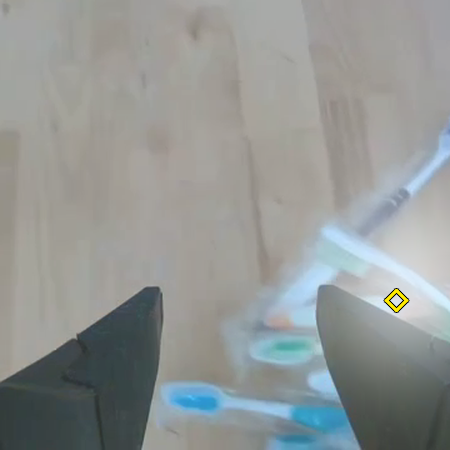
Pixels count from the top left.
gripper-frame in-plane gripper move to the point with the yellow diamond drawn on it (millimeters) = right: 90; down: 49
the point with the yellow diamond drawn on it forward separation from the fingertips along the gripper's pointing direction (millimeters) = 84
